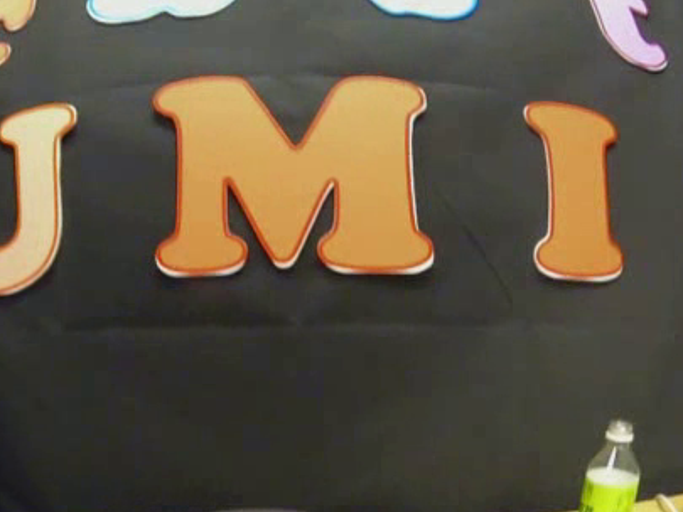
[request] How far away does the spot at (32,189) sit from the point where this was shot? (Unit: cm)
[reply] 67.3 cm
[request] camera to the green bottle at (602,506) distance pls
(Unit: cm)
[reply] 46.1 cm
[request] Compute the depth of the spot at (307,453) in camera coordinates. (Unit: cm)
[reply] 68.2 cm
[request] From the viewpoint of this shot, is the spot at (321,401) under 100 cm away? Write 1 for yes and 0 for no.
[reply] 1
